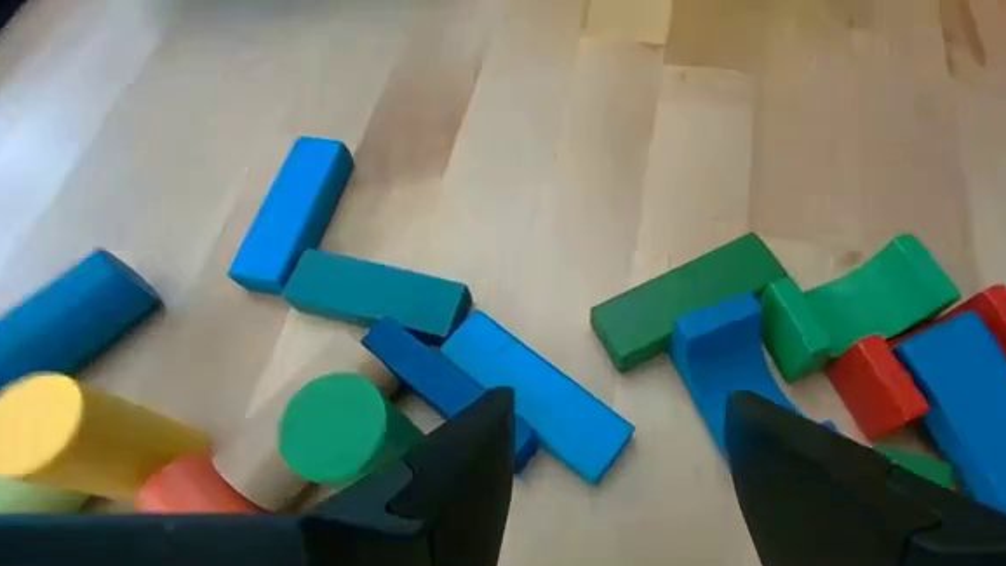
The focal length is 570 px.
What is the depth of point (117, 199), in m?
0.271
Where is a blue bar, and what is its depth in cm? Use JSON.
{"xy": [543, 397], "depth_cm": 20.2}
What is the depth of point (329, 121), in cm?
28.6
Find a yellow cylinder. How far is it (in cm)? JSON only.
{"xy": [73, 432], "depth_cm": 15.7}
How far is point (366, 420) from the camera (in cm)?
15.5
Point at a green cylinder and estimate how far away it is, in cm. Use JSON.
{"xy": [335, 427], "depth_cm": 15.4}
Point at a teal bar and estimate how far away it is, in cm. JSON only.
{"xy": [375, 289], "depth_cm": 22.5}
